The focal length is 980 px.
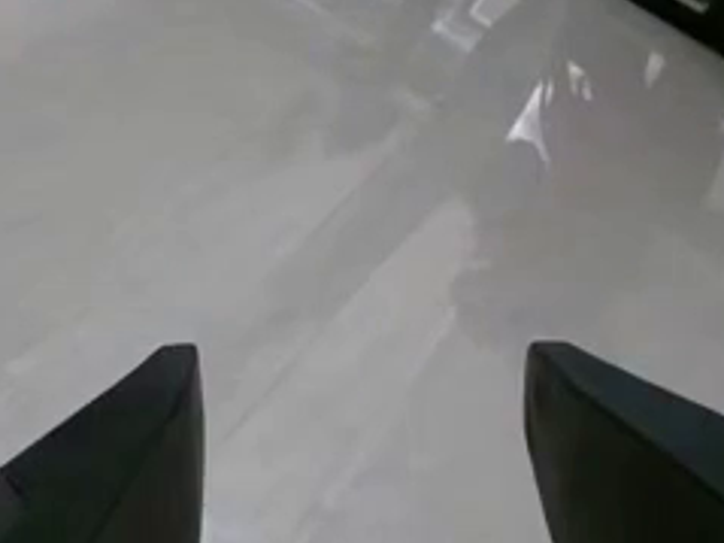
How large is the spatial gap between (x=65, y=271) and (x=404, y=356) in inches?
4.80

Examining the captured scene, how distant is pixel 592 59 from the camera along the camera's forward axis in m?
0.632

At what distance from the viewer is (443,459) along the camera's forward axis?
325 mm

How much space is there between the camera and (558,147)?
0.522 meters

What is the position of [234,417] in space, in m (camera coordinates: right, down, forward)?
(-0.040, 0.044, 0.299)

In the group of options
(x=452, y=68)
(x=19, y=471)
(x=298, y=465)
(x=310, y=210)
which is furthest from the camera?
(x=452, y=68)

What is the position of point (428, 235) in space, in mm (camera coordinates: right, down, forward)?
(26, -15, 413)

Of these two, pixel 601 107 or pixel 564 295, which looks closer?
pixel 564 295

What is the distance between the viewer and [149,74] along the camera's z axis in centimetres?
41.1

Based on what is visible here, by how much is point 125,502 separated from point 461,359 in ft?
0.977

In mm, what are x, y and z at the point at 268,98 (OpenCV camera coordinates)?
(-43, -78, 436)

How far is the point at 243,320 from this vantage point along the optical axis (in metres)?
0.329

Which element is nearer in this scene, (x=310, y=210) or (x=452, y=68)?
(x=310, y=210)

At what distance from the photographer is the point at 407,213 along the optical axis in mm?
417

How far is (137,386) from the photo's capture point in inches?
3.62

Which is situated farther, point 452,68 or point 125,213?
point 452,68

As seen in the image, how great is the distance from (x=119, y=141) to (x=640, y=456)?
1.038ft

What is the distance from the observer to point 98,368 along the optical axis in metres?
0.289

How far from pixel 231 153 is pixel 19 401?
0.515 feet

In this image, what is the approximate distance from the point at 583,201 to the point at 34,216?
0.908ft

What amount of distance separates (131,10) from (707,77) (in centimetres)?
43.1

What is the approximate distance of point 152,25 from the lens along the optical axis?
0.441 metres

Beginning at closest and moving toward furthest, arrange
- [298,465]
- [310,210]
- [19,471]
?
[19,471]
[298,465]
[310,210]
